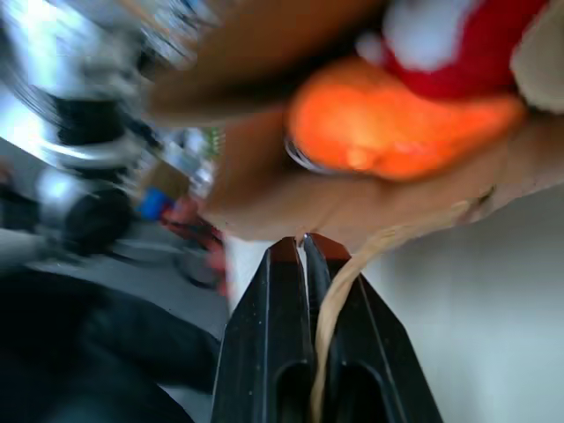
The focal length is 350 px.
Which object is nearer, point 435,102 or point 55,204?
point 435,102

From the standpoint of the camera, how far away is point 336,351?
0.057 meters

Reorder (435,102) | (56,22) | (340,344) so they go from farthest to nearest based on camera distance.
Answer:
(56,22) > (435,102) > (340,344)

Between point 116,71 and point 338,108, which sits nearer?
point 338,108

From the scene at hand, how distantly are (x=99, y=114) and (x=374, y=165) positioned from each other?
0.209 m

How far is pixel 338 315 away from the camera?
0.201ft

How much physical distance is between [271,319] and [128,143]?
10.37 inches

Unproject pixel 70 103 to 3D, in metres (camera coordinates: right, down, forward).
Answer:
(-0.146, -0.074, 0.242)

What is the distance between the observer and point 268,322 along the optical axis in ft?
0.196

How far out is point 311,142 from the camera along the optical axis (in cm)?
16.1

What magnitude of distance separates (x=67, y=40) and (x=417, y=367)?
0.256 metres

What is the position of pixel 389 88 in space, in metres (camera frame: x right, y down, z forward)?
(0.047, -0.051, 0.149)

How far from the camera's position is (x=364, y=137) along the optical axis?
0.485 feet

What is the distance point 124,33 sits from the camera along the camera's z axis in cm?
21.3

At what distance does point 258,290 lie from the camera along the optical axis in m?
0.068

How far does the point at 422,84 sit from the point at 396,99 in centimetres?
1.2

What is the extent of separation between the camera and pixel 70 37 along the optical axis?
21.3 centimetres
